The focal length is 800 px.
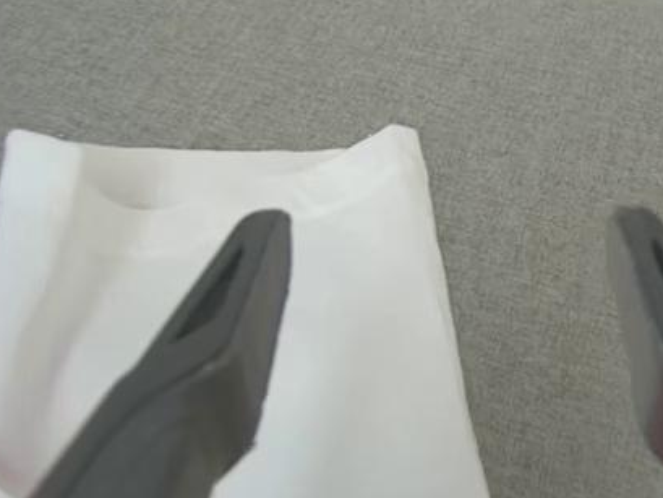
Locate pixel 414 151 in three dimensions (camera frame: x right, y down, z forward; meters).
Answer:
(0.023, -0.027, 0.217)

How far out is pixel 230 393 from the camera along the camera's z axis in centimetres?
8.7

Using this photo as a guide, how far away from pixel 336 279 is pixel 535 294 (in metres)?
0.051

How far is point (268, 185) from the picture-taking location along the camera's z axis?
0.219 m

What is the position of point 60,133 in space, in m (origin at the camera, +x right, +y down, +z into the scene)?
(-0.076, -0.034, 0.240)

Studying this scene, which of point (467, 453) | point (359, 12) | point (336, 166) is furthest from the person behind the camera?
point (359, 12)

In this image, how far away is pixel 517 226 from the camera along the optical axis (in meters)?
0.213

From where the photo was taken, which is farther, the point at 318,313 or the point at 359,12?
the point at 359,12

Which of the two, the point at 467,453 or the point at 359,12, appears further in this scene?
the point at 359,12

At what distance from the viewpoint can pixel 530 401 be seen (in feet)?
0.627

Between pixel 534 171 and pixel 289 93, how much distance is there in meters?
0.078

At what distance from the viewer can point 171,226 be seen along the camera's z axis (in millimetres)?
216

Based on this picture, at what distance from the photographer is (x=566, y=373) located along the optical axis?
0.193 m

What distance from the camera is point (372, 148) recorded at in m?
0.218

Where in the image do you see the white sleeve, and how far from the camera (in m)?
[394, 377], 0.194 m

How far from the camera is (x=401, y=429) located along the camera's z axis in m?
0.189

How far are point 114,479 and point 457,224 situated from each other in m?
0.152

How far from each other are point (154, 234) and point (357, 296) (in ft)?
0.181
